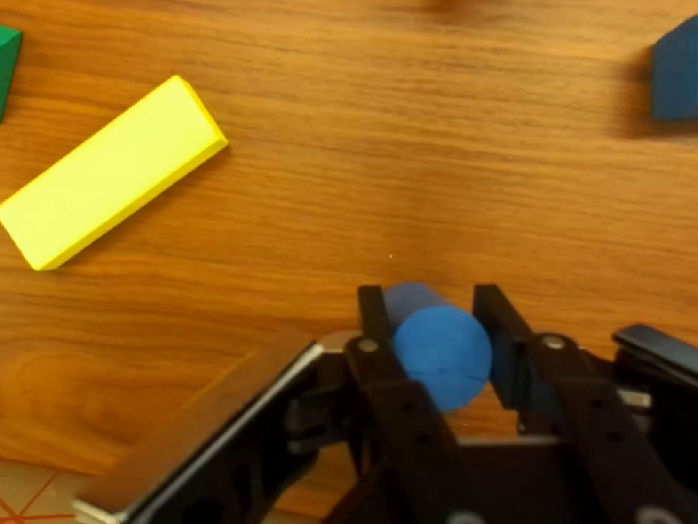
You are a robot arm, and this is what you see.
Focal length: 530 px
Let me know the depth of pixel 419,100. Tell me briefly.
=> The camera is 21.5 cm from pixel 419,100.
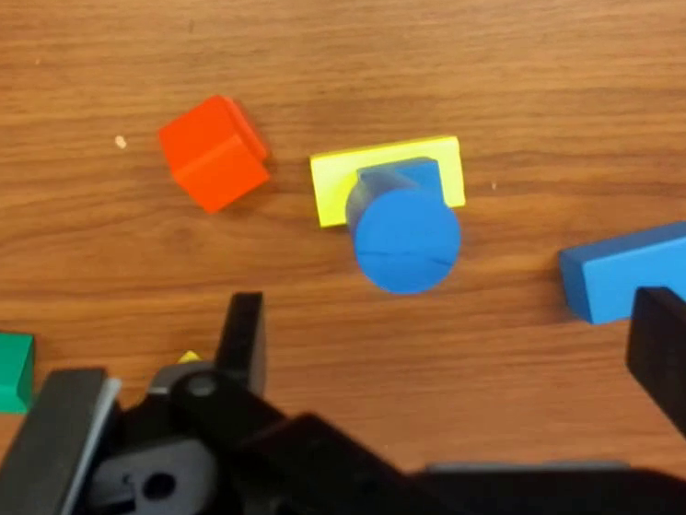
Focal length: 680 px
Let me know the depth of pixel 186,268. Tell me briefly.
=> The camera is 31.7 cm from pixel 186,268.
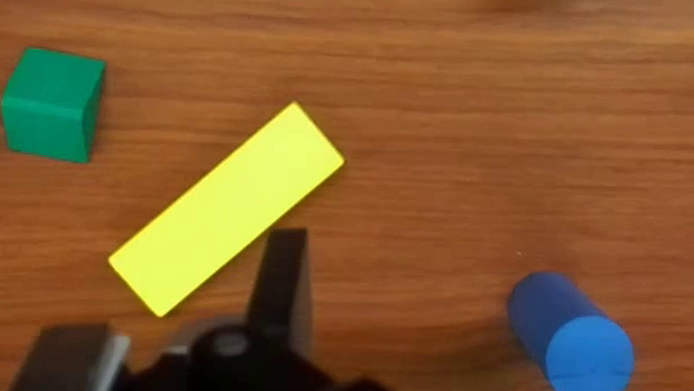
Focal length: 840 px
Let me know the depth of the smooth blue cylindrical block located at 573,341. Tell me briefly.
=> The camera is 28.8 cm from the smooth blue cylindrical block located at 573,341.
